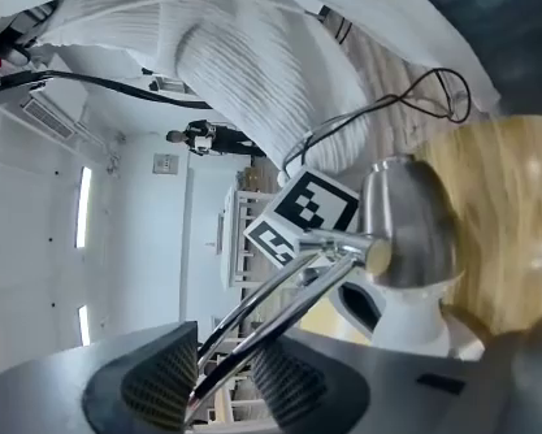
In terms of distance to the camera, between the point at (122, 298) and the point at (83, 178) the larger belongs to the point at (122, 298).
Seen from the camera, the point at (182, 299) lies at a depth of 3.65 meters.
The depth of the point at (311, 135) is 0.17 meters.
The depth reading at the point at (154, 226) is 3.56 meters.
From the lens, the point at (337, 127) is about 0.17 meters away.
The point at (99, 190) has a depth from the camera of 2.86 meters.
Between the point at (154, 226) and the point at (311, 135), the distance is 4.18 meters.
